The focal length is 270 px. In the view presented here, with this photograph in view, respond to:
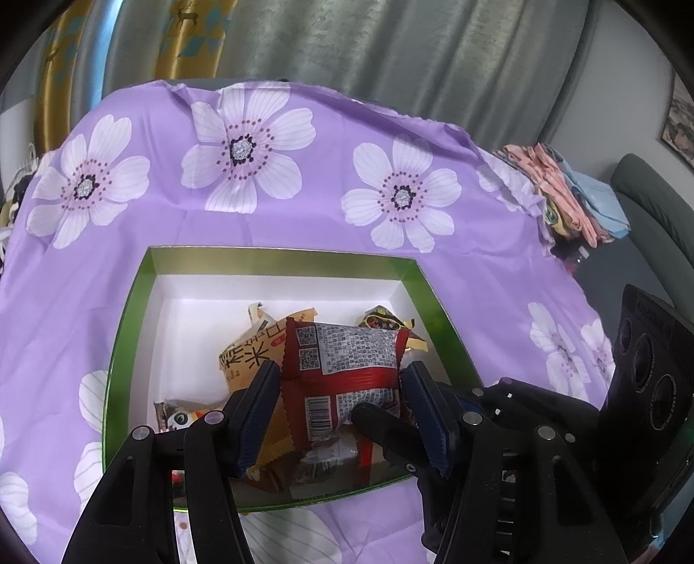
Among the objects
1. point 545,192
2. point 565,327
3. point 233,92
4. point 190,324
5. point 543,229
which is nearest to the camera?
point 190,324

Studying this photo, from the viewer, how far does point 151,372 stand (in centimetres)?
18.2

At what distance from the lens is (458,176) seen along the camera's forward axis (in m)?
0.47

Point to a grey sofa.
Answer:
(650, 208)

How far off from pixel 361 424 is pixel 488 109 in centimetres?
126.7

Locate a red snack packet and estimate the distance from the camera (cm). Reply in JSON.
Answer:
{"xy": [347, 369], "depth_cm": 12.5}

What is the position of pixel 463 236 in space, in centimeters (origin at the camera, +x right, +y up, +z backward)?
(24.1, 12.2, -49.8)

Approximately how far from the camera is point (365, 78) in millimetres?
660

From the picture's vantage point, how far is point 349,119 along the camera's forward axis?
0.39 m

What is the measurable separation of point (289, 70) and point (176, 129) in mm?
529

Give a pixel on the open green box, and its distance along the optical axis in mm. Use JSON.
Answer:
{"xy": [282, 256], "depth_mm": 238}

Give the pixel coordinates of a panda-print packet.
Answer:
[182,419]

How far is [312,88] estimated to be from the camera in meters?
0.33

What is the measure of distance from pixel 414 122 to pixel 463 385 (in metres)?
0.41

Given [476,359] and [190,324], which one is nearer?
[190,324]

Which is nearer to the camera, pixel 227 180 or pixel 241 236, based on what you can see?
pixel 241 236

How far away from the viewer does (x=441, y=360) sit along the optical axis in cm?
24.1

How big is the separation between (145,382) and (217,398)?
2.57 inches

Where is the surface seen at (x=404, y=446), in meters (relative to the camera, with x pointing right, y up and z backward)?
(0.024, -0.061, -0.095)

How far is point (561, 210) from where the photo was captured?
1.695ft

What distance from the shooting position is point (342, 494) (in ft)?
0.37

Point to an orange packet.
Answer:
(247, 356)
